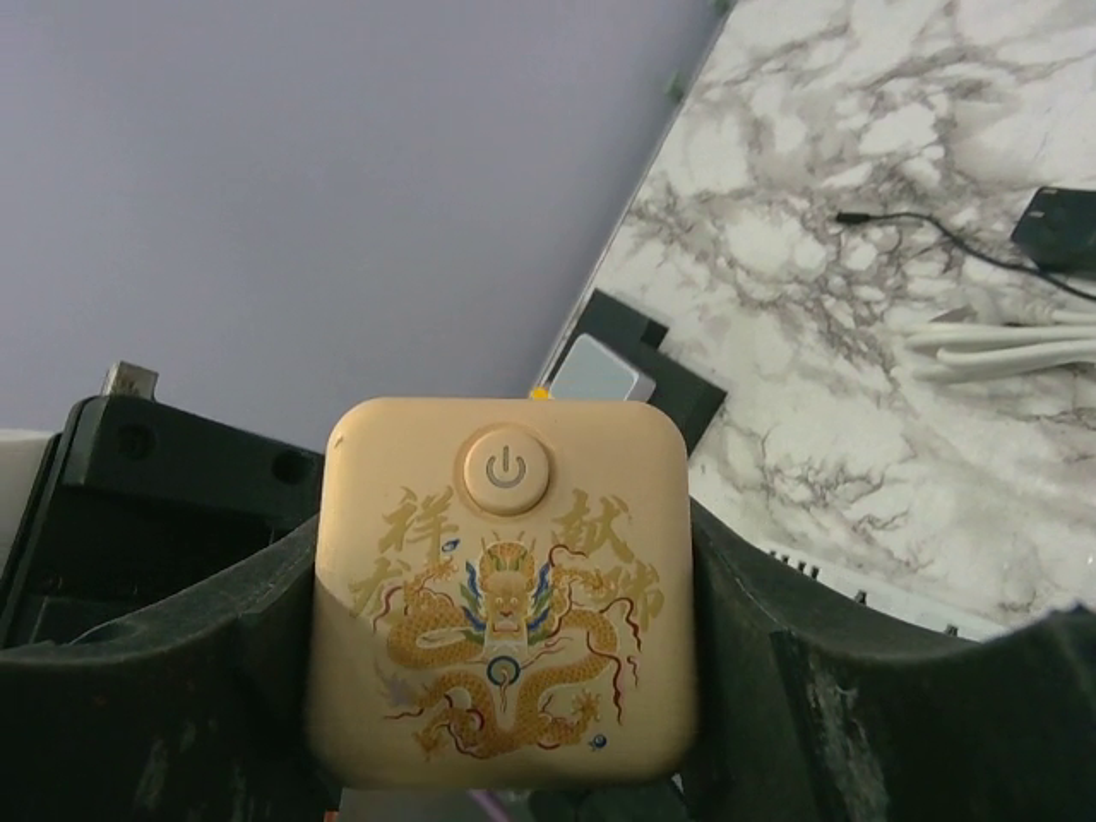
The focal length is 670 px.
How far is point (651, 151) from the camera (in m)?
0.76
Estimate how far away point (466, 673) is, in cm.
9.0
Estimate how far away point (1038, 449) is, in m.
0.36
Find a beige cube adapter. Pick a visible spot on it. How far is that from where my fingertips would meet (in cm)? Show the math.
Where the fingertips would meet: at (526, 504), depth ≈ 14.9 cm
Beige cube adapter: at (504, 617), depth ≈ 9.2 cm
Ahead = object depth − fingertip depth = 9.2 − 14.9 = -5.7 cm
Right of the fingertips ≈ -0.1 cm
Down from the fingertips ≈ 0.8 cm
Total distance = √(ahead² + right² + down²) = √((-5.7)² + (-0.1)² + 0.8²) = 5.8 cm
